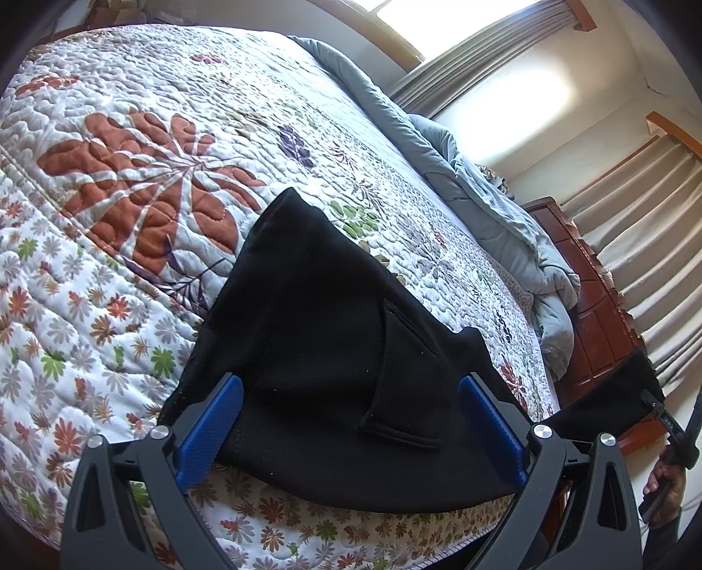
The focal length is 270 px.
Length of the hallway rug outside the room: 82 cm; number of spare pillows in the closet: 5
Operator: Is the spot at pixel x=289, y=218 further away from the camera than the spot at pixel x=210, y=154? (yes/no)
Robot: no
Operator: How far away from the viewer does the spot at pixel x=301, y=276 sit? Report lengths in meters. Reply in plain English.
Robot: Roughly 0.149 metres.
Operator: Does the quilted bed at x=131, y=219 sit beyond the 0.2 metres mark from the camera? (yes/no)
Robot: no
Operator: I'd like the distance from the camera to the spot at x=333, y=350. Report lengths in meters. Reply in plain English.
Robot: Around 0.149 metres.
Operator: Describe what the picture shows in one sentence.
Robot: A gripper with blue pads is at a black piece of fabric on a bed with a floral quilted cover, with a folded light blue comforter and curtains beyond it.
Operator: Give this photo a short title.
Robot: Gripper and dark fabric on a floral bed
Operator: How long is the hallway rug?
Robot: The hallway rug is 82 cm long.
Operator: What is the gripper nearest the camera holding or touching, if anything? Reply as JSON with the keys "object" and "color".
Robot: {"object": "piece of clothing or cloth", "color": "black"}
